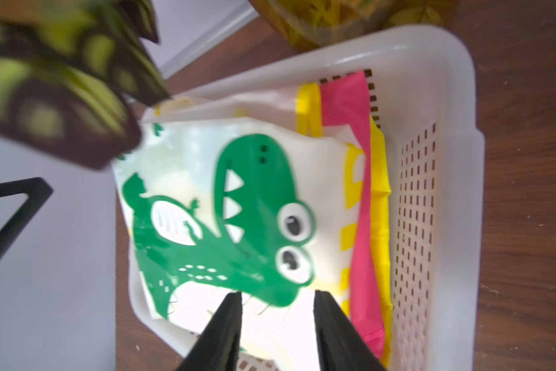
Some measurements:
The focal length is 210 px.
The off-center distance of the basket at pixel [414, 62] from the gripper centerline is 8.0cm right.
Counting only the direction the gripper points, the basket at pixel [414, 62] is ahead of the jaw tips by 7.5cm.
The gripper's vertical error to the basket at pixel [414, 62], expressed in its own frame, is 9.4cm up.
